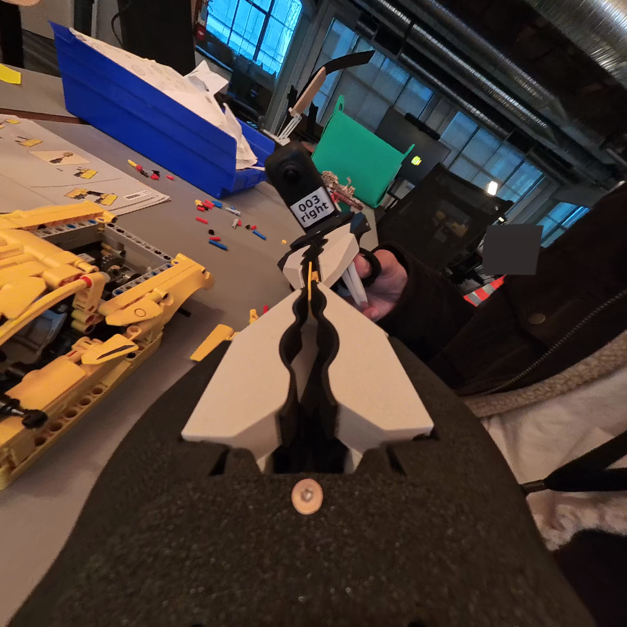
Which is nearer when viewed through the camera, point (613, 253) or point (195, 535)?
point (195, 535)

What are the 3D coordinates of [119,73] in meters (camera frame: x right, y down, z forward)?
(-0.273, -0.338, 0.371)

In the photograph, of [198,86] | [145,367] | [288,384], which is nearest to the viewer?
[288,384]

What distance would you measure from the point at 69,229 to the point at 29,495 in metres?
0.160

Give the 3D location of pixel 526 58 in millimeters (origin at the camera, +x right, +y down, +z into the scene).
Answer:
(3066, -3662, 3785)

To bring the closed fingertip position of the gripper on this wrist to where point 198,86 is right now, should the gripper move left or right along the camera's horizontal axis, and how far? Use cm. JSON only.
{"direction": "left", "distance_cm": 23.0}

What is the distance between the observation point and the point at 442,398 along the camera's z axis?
0.074 metres

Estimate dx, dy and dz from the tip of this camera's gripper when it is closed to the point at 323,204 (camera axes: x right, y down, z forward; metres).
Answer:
(0.011, -0.101, 0.127)

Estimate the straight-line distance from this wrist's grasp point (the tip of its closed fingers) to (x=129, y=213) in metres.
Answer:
0.279

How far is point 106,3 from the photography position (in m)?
3.311

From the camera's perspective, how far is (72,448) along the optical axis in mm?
135

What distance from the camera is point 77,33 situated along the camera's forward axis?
14.84 inches

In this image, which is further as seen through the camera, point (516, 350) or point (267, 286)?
point (267, 286)

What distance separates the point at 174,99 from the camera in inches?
16.46

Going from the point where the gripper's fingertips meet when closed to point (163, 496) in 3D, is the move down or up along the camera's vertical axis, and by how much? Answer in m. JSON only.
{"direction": "down", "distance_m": 0.051}

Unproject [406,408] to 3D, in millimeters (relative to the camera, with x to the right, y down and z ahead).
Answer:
(25, 26, 71)

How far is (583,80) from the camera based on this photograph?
3581mm

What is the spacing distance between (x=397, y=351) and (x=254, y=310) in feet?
0.680

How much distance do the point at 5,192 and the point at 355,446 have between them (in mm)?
338

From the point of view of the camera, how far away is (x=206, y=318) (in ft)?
0.802

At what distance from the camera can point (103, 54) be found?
38.9 cm

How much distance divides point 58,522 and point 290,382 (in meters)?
0.132

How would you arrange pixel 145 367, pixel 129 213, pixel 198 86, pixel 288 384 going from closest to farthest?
pixel 288 384
pixel 145 367
pixel 129 213
pixel 198 86

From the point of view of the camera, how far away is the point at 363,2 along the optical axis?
4443 millimetres

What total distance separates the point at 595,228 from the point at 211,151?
482 mm

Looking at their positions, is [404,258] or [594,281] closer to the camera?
[594,281]

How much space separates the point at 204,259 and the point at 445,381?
0.318 metres
